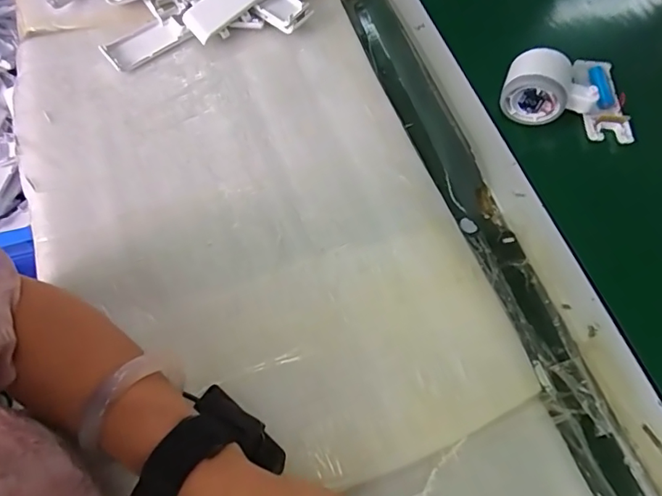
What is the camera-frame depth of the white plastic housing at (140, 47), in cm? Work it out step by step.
Opposite edges: (109, 61), (187, 29)
Real span across the view ≈ 9.2 cm
Span in pixels = sqrt((187 - 109)^2 + (61 - 29)^2) = 84 px
Focal length ≈ 480 px
Distance = focal length * real span / span in pixels = 480 * 9.2 / 84 = 52.6 cm
